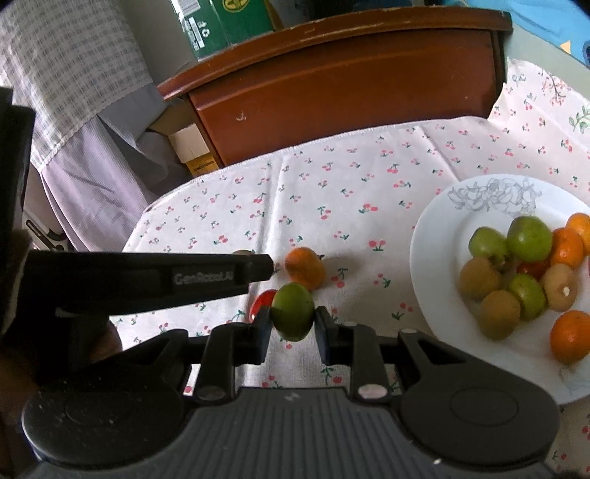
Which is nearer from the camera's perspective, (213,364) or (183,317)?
(213,364)

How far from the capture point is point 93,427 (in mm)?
36

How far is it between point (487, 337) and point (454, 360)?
0.093 m

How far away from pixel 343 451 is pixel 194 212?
35.4 centimetres

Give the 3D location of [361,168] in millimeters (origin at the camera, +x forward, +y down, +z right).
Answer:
(294, -88, 80)

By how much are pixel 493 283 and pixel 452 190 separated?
0.109m

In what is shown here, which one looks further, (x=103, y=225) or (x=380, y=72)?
(x=103, y=225)

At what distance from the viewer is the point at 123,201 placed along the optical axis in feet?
1.726

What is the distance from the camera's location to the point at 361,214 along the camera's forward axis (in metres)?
0.247

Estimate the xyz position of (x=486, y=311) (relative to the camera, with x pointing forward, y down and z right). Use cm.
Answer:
(12.4, 3.6, 11.1)

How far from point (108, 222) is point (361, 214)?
1.884 ft

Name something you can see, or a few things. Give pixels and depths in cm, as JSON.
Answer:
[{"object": "plate", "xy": [435, 235], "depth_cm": 18.8}, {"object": "green fruit", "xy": [293, 311], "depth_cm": 12.9}]

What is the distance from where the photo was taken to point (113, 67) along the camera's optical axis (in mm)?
411

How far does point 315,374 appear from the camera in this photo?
0.530 ft

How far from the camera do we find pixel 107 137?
440 millimetres

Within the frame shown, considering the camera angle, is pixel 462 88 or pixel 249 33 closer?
pixel 249 33

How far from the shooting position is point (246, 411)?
0.050 metres

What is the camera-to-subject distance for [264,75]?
1.000 ft
